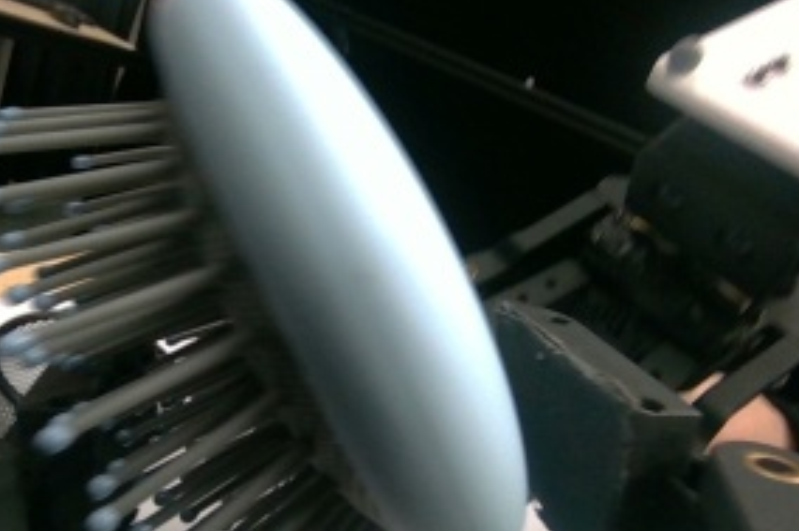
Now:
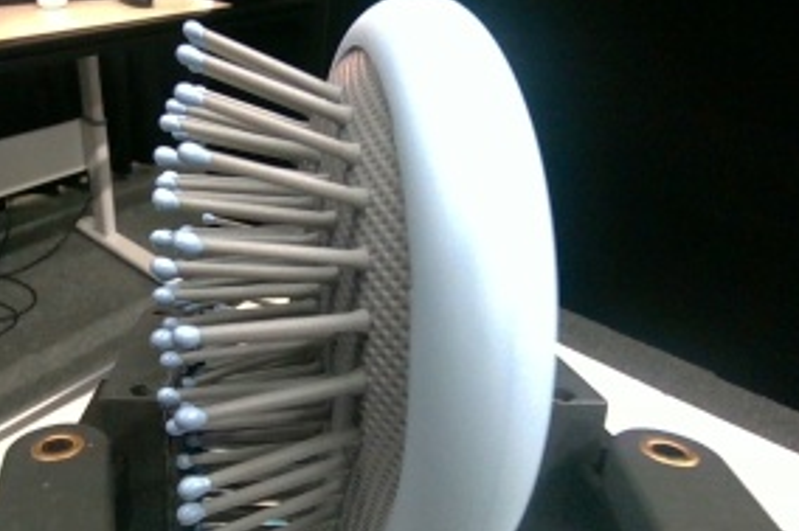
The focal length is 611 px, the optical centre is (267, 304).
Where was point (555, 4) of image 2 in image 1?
[410, 141]
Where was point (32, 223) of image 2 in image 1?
out of view
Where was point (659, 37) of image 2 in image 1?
[477, 188]
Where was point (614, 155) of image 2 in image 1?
hidden
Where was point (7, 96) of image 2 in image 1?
out of view
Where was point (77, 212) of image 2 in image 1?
out of view
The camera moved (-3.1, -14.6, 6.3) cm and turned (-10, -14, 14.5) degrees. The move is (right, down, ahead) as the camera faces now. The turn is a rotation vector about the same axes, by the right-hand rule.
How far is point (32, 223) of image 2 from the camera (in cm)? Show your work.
In image 1: out of view, so can't triangulate
Depth by eye ≈ 194.9 cm
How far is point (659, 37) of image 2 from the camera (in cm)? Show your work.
In image 1: (477, 188)
Lens distortion: small
Corrected for the turn = (477, 188) rotated by (10, 14, -14.5) degrees = (622, -30)
Parallax in y = -30 - 37 = -67 px
Pixels from centre = -30 - 304 = -334 px
Depth = (focal length · move down - pixels from centre · move ahead) / parallax = (611 · (-14.6) - (-334) · 6.3) / (-67) = (-8920.6 - (-2104.2)) / (-67) = -6816.4 / (-67) = 101.7 cm
